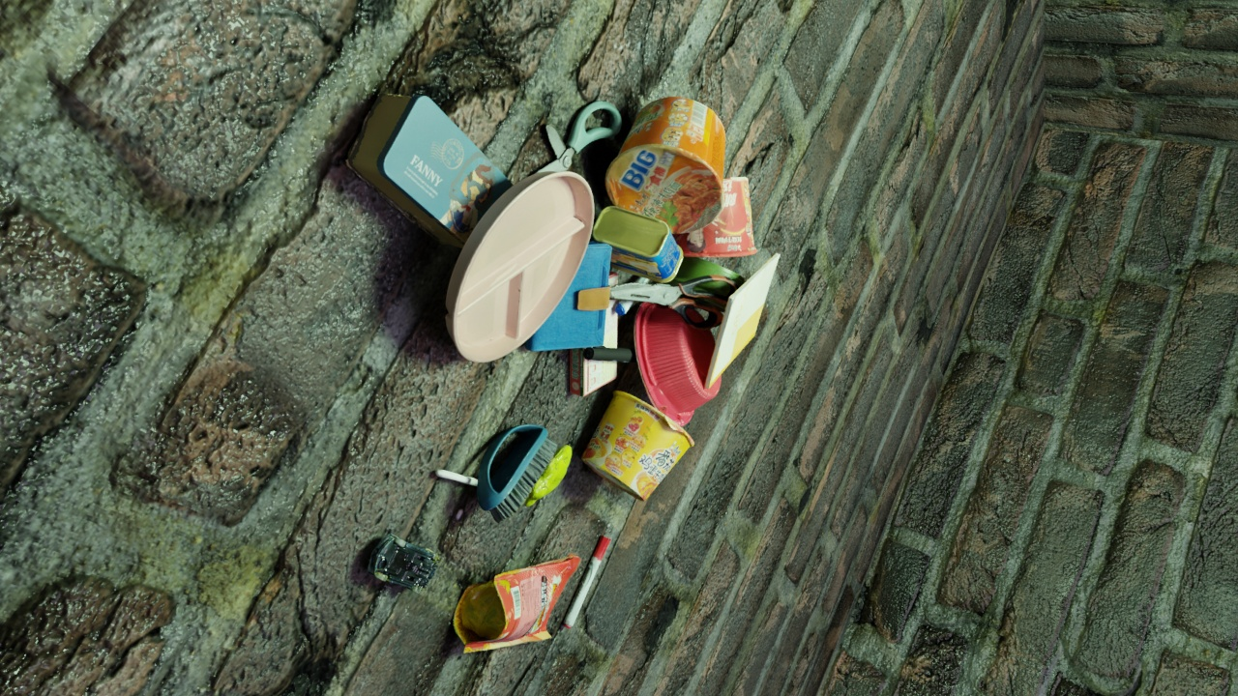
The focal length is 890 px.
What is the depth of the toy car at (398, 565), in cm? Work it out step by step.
Edges: (372, 551), (433, 575)
Actual size ≈ 7.3 cm
Size in the image = √((433 - 372)² + (575 - 551)²) = 66 px
Distance from the camera = focal length · actual size / size in the image = 890 · 7.3 / 66 = 98.4 cm
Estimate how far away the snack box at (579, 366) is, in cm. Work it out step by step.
Edges: (611, 304), (572, 394)
Actual size ≈ 13.1 cm
Size in the image = √((611 - 572)² + (394 - 304)²) = 98 px
Distance from the camera = focal length · actual size / size in the image = 890 · 13.1 / 98 = 119.0 cm
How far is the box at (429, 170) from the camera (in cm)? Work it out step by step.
Edges: (369, 113), (487, 210)
Actual size ≈ 14.7 cm
Size in the image = √((487 - 369)² + (210 - 113)²) = 153 px
Distance from the camera = focal length · actual size / size in the image = 890 · 14.7 / 153 = 85.5 cm
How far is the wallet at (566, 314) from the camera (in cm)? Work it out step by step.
Edges: (606, 244), (538, 352)
Actual size ≈ 15.6 cm
Size in the image = √((606 - 538)² + (352 - 244)²) = 128 px
Distance from the camera = focal length · actual size / size in the image = 890 · 15.6 / 128 = 108.5 cm
